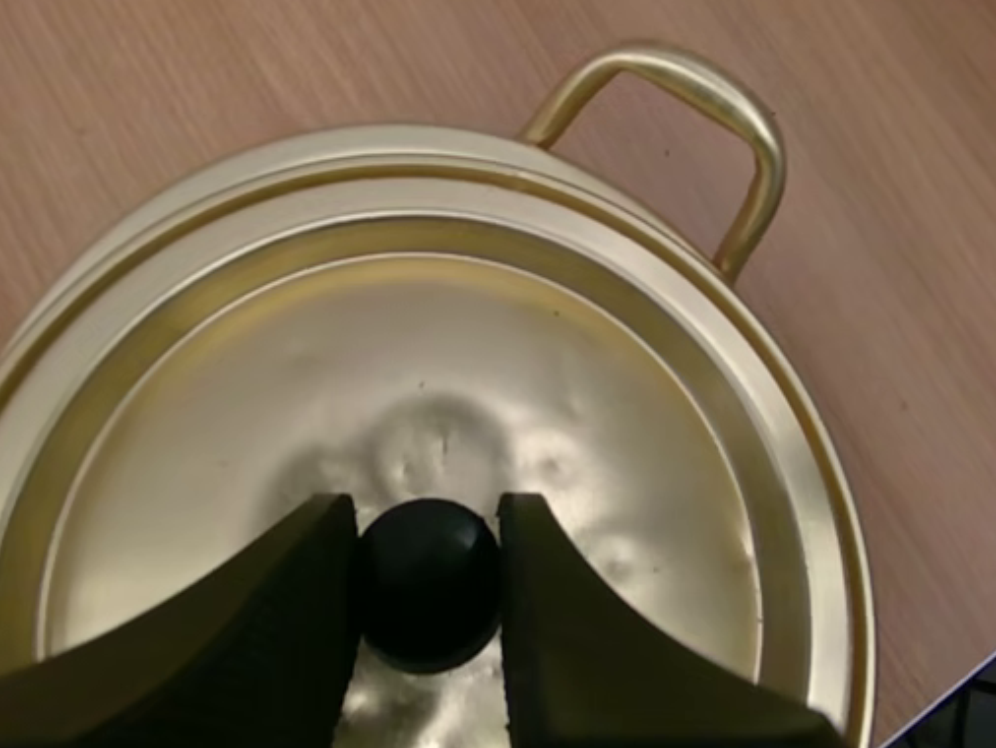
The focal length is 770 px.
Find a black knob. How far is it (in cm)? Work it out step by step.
Location: (432, 589)
Edge pixels: (428, 498), (428, 674)
Size in pixels = 674 - 498 = 176 px
Real size ≈ 2.7 cm
Depth = focal length × real size / size in pixels = 770 × 2.7 / 176 = 11.8 cm
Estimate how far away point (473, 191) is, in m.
0.157
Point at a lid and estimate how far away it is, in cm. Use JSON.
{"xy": [455, 353], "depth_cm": 15.7}
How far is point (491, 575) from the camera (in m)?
0.121
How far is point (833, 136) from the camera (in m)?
0.260
